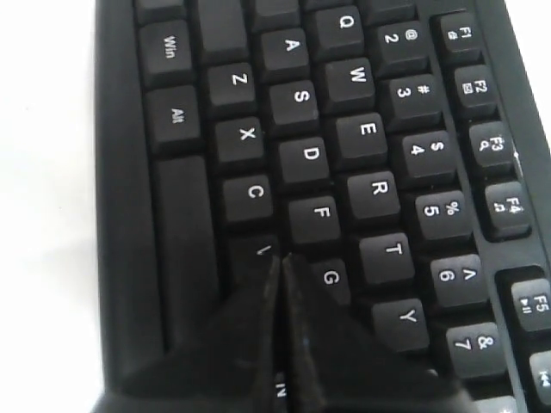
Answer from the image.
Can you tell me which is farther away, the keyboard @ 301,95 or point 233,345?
The keyboard @ 301,95
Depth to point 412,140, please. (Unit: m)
0.130 m
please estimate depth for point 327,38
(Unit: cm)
13.9 cm
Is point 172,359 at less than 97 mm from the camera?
Yes
